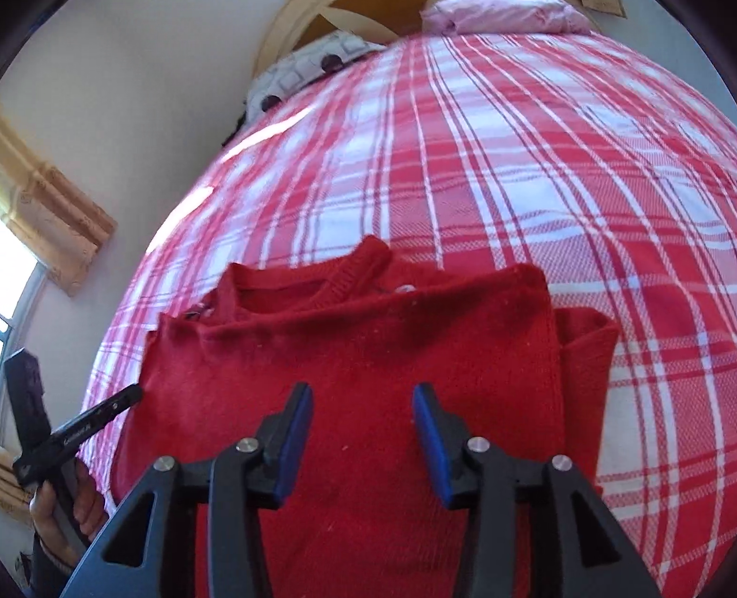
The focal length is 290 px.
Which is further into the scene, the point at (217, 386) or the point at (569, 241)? the point at (217, 386)
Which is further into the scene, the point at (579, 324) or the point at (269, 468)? the point at (579, 324)
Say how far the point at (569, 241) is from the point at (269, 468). 194 mm
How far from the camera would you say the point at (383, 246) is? 202 mm
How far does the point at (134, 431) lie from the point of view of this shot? 195 mm
